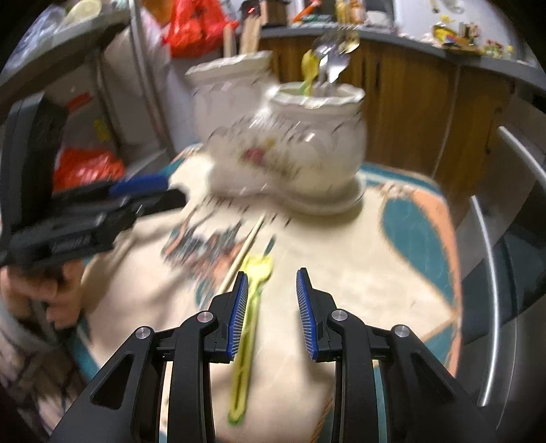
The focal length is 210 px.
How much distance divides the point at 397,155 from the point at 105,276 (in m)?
1.168

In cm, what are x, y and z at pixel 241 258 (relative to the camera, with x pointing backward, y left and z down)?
(-18.6, 2.8, 3.0)

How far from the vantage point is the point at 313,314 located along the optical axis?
0.082 meters

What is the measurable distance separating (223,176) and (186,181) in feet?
0.289

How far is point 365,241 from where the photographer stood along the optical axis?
0.186 meters

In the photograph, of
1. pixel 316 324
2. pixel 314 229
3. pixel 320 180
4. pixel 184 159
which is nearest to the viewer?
pixel 316 324

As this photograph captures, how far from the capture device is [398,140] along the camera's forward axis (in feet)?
2.739

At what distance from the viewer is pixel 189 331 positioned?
67 millimetres

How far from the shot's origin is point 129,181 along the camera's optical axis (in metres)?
0.162

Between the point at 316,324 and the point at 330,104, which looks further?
the point at 330,104

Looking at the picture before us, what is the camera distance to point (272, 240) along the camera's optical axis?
198mm

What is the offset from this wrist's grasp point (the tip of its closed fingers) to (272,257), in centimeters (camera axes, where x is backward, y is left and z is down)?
(-5.5, 0.1, -0.8)

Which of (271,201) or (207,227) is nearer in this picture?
(207,227)

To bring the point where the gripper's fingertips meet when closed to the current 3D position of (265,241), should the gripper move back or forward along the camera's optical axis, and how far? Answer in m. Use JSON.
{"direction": "forward", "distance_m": 0.068}

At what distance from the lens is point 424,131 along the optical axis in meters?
0.726

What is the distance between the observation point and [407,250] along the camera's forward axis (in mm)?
171

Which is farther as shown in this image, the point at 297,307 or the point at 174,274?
the point at 174,274

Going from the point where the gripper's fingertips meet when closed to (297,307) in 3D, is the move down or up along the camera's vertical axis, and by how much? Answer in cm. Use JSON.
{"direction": "down", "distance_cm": 2.6}

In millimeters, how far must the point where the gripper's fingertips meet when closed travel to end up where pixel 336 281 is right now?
61

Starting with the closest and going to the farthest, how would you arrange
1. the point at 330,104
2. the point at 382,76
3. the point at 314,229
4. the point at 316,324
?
the point at 316,324, the point at 330,104, the point at 314,229, the point at 382,76

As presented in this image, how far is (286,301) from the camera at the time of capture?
15.5cm

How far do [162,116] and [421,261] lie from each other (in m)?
0.604

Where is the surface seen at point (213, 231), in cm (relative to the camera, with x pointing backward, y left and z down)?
(-21.0, 6.1, 0.6)

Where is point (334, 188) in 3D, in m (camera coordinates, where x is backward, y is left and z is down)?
(-0.184, -0.056, -0.034)

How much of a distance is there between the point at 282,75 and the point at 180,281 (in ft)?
3.523

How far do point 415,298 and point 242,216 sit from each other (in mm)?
186

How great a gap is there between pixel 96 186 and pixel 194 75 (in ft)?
0.440
